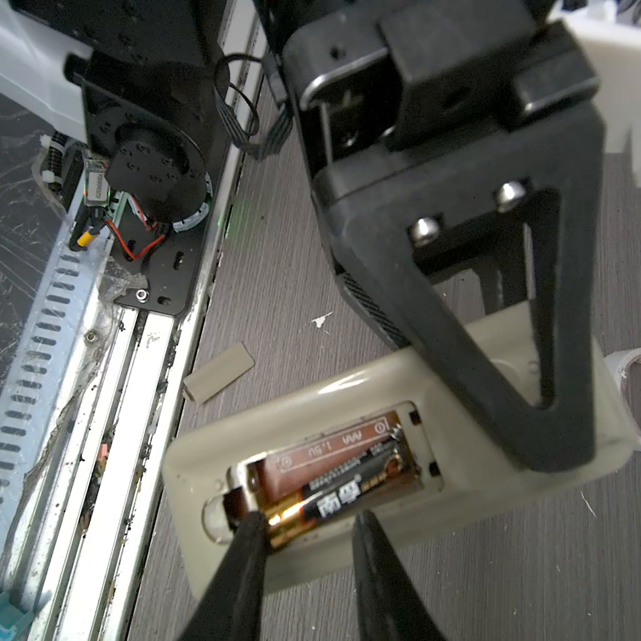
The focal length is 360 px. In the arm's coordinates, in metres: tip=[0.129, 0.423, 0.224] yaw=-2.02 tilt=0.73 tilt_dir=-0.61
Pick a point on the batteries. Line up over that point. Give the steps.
Batteries: pixel (345, 487)
Spot straight below the gripper: (305, 526)
Gap right in the image ≈ 0.011 m
Gap up in the image ≈ 0.009 m
Image right, in the arm's axes = (cos(yaw), sin(yaw)) = (cos(-2.02), sin(-2.02)) = (-0.434, -0.901)
Image up, in the arm's axes = (-sin(yaw), cos(yaw)) = (0.901, -0.434)
Move = gap right · image right + gap up · image up = 0.011 · (-0.434, -0.901) + 0.009 · (0.901, -0.434) = (0.003, -0.014) m
New position = tip + move = (0.129, 0.423) + (0.003, -0.014) = (0.132, 0.409) m
Length of the move = √(0.003² + (-0.014)²) = 0.014 m
Already lined up (within 0.02 m)? 0.014 < 0.02, so yes
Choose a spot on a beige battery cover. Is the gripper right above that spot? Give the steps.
Beige battery cover: pixel (217, 380)
Spot straight below the gripper: (305, 526)
Gap right in the image ≈ -0.046 m
Gap up in the image ≈ 0.060 m
Image right, in the arm's axes = (cos(yaw), sin(yaw)) = (cos(-2.02), sin(-2.02)) = (-0.434, -0.901)
Image up, in the arm's axes = (-sin(yaw), cos(yaw)) = (0.901, -0.434)
Move = gap right · image right + gap up · image up = -0.046 · (-0.434, -0.901) + 0.060 · (0.901, -0.434) = (0.074, 0.015) m
New position = tip + move = (0.129, 0.423) + (0.074, 0.015) = (0.203, 0.438) m
Length of the move = √(0.074² + 0.015²) = 0.076 m
Lined up (within 0.02 m)? 0.076 ≥ 0.02, so no
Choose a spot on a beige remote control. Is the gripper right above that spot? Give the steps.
Beige remote control: pixel (322, 400)
Spot straight below the gripper: (305, 526)
Gap right in the image ≈ 0.005 m
Gap up in the image ≈ 0.031 m
Image right, in the arm's axes = (cos(yaw), sin(yaw)) = (cos(-2.02), sin(-2.02)) = (-0.434, -0.901)
Image up, in the arm's axes = (-sin(yaw), cos(yaw)) = (0.901, -0.434)
Move = gap right · image right + gap up · image up = 0.005 · (-0.434, -0.901) + 0.031 · (0.901, -0.434) = (0.026, -0.018) m
New position = tip + move = (0.129, 0.423) + (0.026, -0.018) = (0.155, 0.405) m
Length of the move = √(0.026² + (-0.018)²) = 0.032 m
Lined up (within 0.02 m)? 0.032 ≥ 0.02, so no
